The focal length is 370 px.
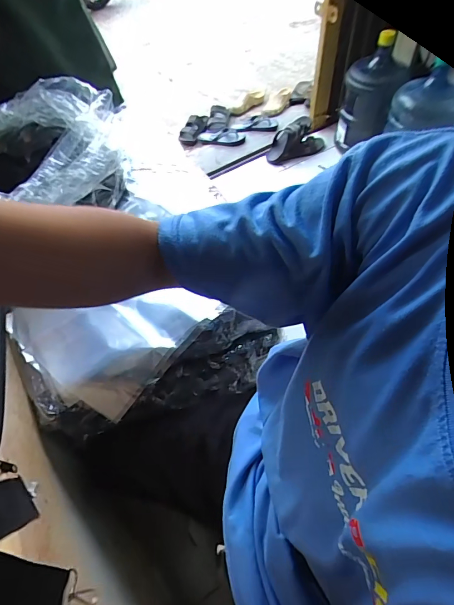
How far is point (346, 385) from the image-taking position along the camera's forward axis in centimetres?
25.0

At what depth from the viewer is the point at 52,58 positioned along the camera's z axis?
1007mm

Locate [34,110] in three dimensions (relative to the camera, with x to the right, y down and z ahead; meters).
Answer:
(-0.443, -0.441, 0.850)

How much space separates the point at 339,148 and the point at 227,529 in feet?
5.967

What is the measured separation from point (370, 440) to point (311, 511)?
12.5 centimetres

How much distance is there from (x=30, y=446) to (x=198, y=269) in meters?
0.415

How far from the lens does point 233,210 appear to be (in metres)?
0.278

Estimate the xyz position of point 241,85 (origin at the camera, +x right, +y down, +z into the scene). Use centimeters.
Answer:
(9.5, -145.6, 247.9)

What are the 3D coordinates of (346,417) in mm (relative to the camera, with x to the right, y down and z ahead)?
(82, 78, 252)

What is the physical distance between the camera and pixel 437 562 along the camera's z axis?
174mm

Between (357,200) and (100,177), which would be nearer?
(357,200)

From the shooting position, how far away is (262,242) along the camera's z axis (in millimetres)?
263

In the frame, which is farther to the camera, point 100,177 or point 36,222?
point 100,177

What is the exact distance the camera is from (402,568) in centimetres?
19.5

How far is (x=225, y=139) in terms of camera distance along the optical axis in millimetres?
1973

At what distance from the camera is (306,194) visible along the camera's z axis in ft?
0.853

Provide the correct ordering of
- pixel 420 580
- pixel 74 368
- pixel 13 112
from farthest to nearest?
pixel 13 112 > pixel 74 368 > pixel 420 580

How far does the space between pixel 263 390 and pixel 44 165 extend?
0.559 metres

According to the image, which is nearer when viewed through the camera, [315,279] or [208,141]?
[315,279]

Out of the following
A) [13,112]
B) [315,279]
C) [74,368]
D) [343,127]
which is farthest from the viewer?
[343,127]

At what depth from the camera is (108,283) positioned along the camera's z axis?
26.3 centimetres

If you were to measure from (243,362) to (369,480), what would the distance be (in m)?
0.515

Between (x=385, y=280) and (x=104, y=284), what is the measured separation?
0.611 feet
